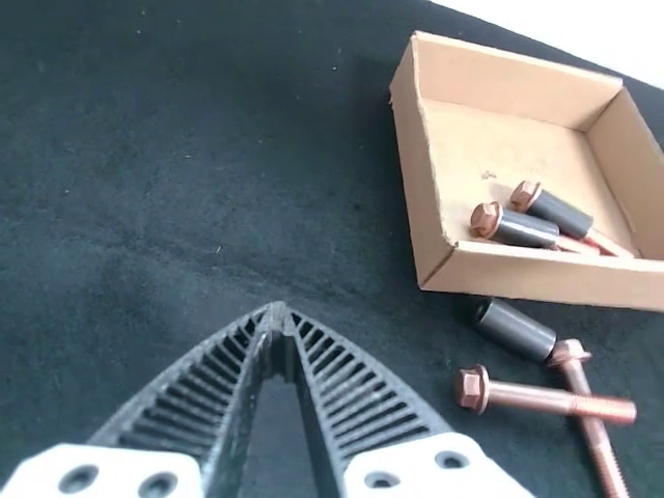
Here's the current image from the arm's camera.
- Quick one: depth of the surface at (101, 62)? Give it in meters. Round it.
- about 0.28 m
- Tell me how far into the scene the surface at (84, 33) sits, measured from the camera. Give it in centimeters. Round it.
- about 29 cm
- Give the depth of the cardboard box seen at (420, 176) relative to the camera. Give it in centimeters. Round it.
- about 24 cm
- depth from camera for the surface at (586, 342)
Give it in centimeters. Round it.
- about 24 cm
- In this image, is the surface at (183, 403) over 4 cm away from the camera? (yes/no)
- yes
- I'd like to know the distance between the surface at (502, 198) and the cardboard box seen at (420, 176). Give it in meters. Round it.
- about 0.07 m
